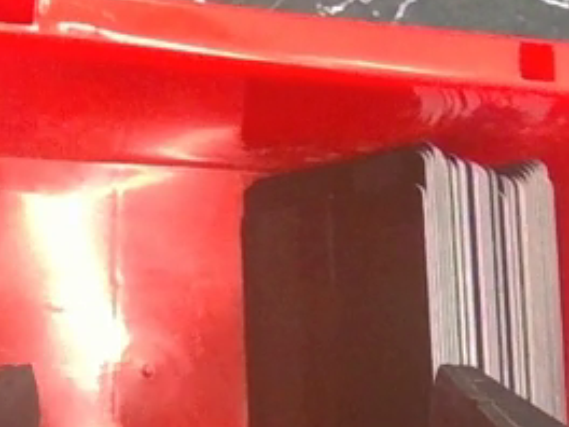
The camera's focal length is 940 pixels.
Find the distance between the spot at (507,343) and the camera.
0.189 metres
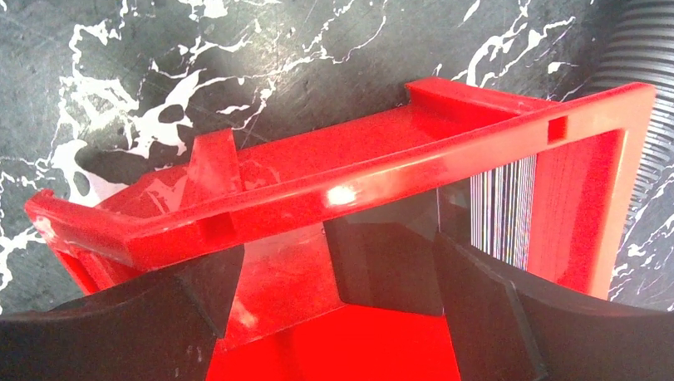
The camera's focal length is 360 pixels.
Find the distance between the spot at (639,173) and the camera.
0.165 metres
